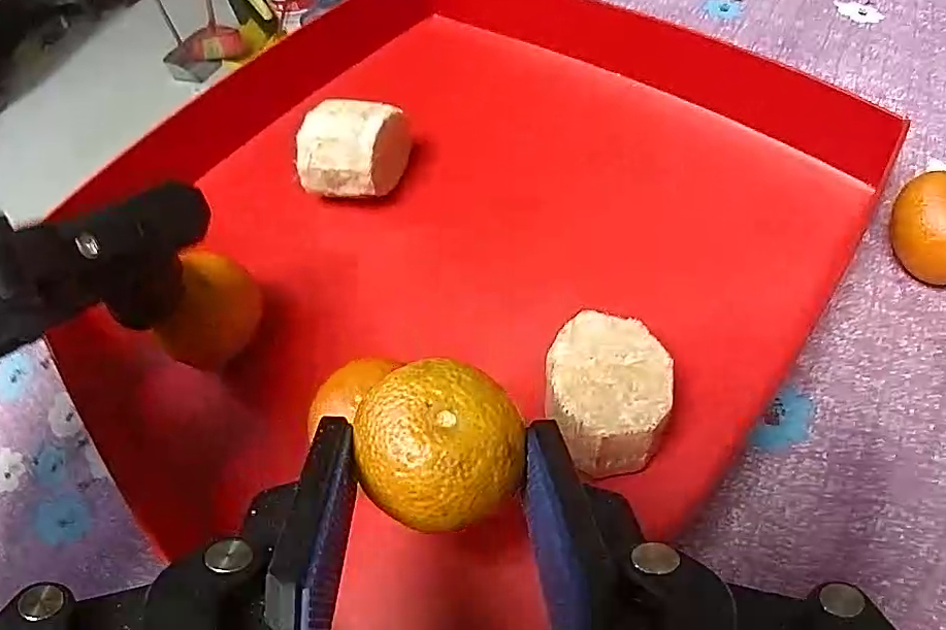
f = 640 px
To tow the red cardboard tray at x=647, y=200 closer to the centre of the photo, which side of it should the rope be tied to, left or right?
Left.
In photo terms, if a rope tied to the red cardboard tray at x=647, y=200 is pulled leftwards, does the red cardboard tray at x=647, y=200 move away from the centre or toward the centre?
Toward the centre.
